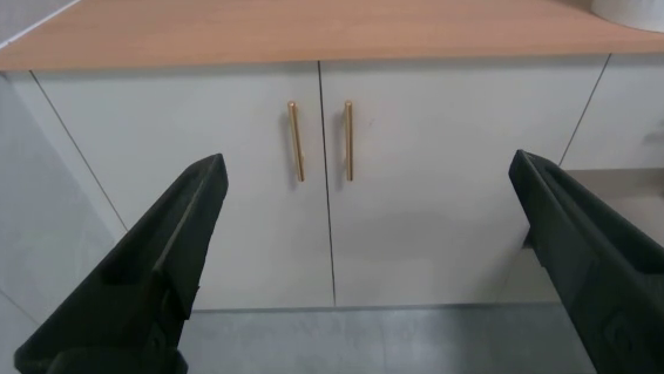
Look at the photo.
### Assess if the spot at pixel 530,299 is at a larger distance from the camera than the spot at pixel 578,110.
yes

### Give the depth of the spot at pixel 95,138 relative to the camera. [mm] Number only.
585

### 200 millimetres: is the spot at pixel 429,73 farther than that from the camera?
yes

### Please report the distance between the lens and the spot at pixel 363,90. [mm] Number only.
534

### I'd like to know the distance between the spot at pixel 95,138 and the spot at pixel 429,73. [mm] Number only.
499

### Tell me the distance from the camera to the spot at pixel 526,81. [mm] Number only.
526

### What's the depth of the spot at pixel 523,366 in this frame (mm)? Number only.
934

